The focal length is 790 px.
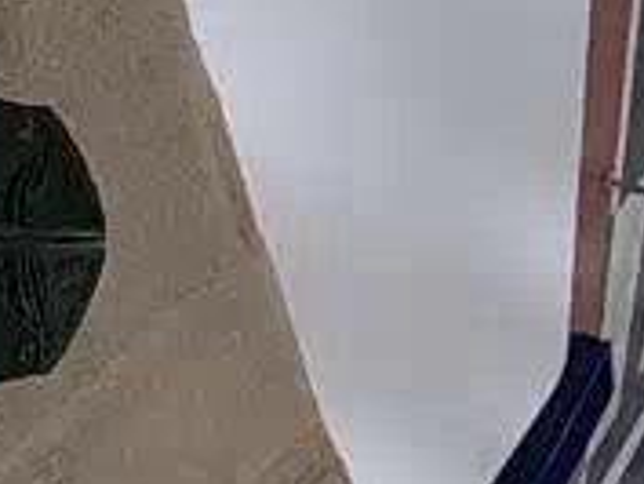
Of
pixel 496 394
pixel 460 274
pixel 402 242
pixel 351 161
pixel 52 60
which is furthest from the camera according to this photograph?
pixel 496 394

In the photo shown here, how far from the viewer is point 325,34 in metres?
0.367

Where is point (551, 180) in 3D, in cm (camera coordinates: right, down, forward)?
(19.5, -5.3, 65.9)

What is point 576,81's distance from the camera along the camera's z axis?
635 millimetres

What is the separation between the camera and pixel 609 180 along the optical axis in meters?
3.443

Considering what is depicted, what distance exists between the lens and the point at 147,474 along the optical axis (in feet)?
1.165

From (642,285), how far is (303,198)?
183.43 inches

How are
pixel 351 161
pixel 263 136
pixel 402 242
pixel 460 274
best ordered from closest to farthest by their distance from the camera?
pixel 263 136
pixel 351 161
pixel 402 242
pixel 460 274

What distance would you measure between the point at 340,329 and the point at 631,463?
656.0 centimetres

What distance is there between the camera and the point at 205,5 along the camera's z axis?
0.307 meters

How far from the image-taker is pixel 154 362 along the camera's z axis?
338 millimetres

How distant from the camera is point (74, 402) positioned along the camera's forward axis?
1.017ft

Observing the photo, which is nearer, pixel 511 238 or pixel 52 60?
pixel 52 60

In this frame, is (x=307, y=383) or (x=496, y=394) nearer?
(x=307, y=383)

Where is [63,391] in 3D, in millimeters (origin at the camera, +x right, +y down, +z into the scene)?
(-97, 56, 304)

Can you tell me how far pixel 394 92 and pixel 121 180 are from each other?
18.5cm

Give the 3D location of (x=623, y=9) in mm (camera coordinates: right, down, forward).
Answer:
(1205, -929, 3063)

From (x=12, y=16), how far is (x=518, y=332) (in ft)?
1.879

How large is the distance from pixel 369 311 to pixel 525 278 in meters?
0.251

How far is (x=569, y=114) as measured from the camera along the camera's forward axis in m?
0.643

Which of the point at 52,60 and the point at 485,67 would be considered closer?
the point at 52,60

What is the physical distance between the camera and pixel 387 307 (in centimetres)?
50.5
